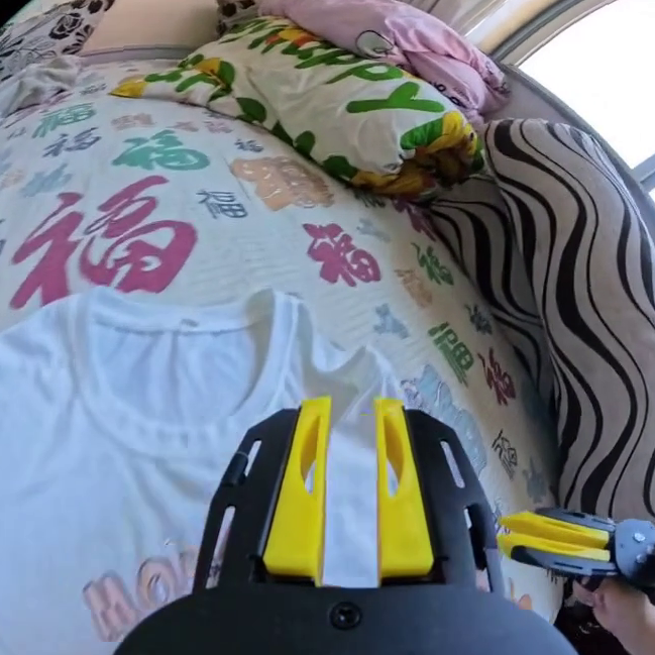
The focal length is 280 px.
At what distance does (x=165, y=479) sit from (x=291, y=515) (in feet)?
0.522

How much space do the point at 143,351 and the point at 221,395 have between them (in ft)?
0.256

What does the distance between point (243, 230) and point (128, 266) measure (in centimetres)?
15.1

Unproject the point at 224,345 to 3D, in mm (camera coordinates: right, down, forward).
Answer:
(-94, 14, 251)

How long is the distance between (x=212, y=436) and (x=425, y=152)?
64.8cm

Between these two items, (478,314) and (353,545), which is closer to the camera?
(353,545)

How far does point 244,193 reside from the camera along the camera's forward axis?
0.413 meters

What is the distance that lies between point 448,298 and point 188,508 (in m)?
0.543

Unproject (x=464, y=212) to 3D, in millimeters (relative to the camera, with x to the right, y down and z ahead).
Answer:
(326, -299, 634)

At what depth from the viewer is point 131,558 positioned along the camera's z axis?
0.399ft

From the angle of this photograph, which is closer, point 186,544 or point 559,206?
point 186,544

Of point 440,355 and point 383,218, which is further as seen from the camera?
point 383,218

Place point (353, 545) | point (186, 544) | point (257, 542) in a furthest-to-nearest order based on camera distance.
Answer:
point (353, 545) → point (186, 544) → point (257, 542)

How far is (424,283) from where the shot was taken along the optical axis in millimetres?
514

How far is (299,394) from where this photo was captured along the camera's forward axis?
25.4cm

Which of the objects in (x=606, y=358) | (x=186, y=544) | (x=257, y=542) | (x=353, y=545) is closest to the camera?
(x=257, y=542)

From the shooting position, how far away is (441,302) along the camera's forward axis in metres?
0.510

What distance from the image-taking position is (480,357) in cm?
48.8

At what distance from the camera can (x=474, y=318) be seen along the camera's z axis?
562 millimetres

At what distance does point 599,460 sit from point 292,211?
0.645m

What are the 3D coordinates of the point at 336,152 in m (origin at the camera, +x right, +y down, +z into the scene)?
(0.011, -0.363, 0.541)

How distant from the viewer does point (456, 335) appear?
479 mm

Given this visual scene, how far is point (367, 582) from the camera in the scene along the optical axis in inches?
6.76
